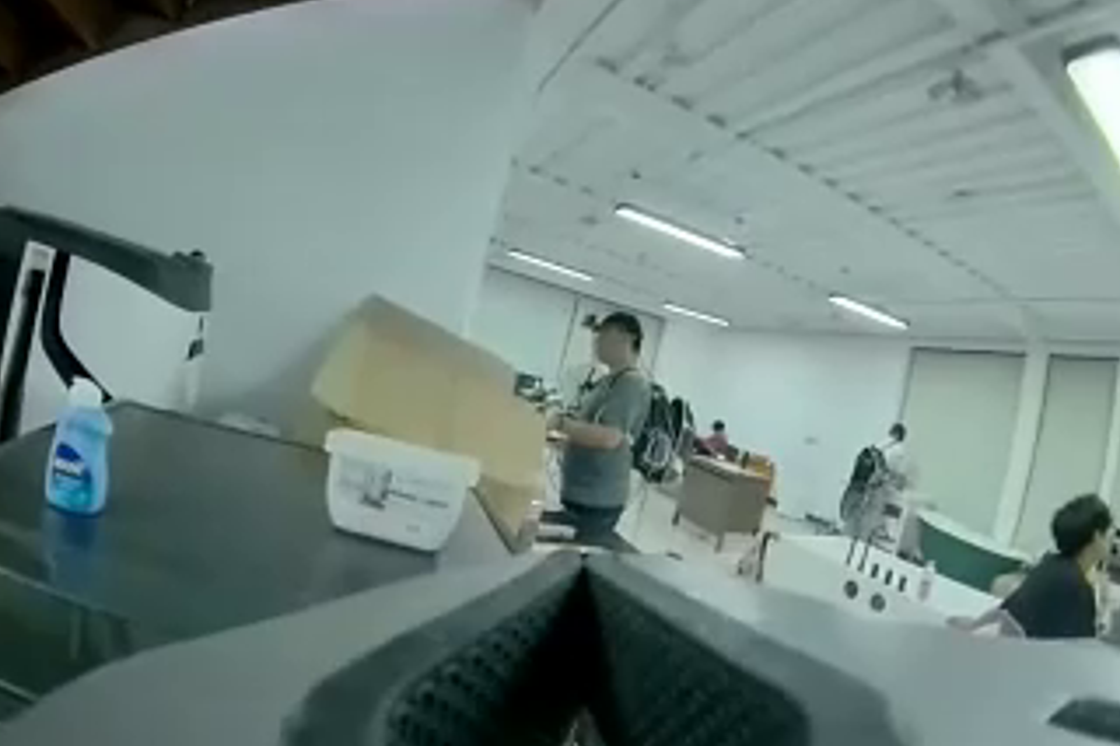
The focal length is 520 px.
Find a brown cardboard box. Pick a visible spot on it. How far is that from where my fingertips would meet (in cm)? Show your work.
Where the fingertips would meet: at (605, 540), depth ≈ 11.0 cm
Brown cardboard box: at (393, 373), depth ≈ 114.6 cm
Forward = object depth − fingertip depth = 114.6 − 11.0 = 103.6 cm
Right of the fingertips ≈ -40.4 cm
Down from the fingertips ≈ 11.4 cm
Total distance = √(forward² + right² + down²) = √(103.6² + (-40.4)² + 11.4²) = 111.8 cm
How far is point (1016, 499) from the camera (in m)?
3.72
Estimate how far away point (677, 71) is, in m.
2.50
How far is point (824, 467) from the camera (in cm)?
487.0
